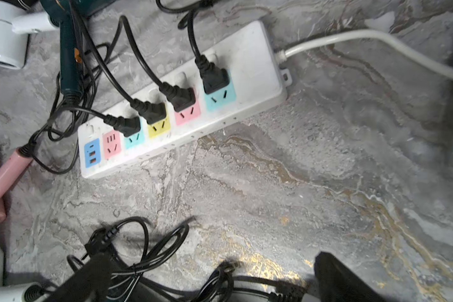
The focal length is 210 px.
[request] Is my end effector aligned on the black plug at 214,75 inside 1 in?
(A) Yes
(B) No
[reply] (B) No
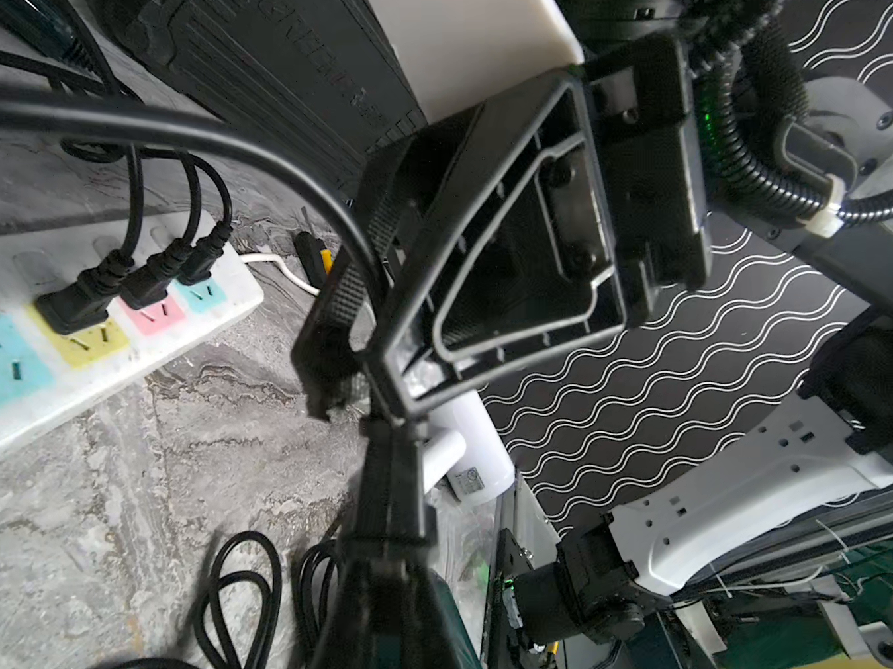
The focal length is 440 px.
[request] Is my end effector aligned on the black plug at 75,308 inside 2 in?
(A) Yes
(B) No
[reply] (B) No
